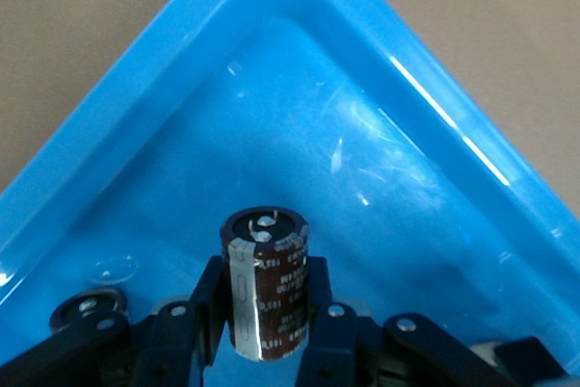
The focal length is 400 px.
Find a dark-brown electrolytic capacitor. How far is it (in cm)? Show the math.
Position in the image: (269, 299)
Opposite edges: (264, 207), (264, 361)
Size in the image = 361 - 207 = 154 px
Actual size ≈ 5.1 cm
Depth = focal length * actual size / size in the image = 400 * 5.1 / 154 = 13.2 cm
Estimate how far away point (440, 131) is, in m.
0.153
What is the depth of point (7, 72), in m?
0.159
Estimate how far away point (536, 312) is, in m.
0.202
